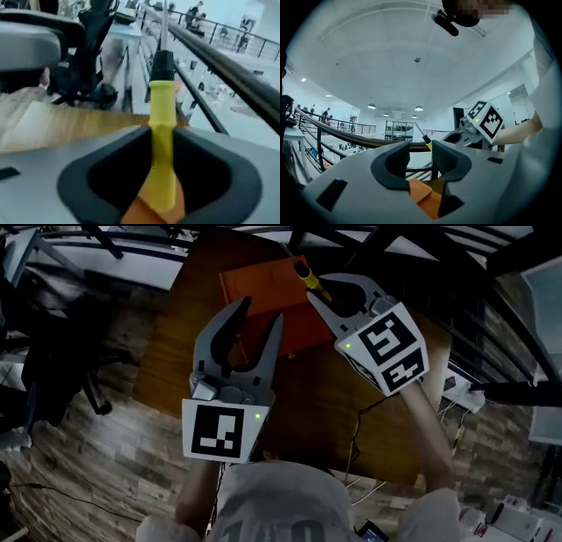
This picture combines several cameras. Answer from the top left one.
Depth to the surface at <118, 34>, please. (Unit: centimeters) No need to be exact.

135

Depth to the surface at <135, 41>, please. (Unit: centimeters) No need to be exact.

144

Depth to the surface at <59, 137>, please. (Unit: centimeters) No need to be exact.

45

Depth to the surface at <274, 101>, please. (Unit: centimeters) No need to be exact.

26

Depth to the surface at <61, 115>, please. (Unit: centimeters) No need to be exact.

50

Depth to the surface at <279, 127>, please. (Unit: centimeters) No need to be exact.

25

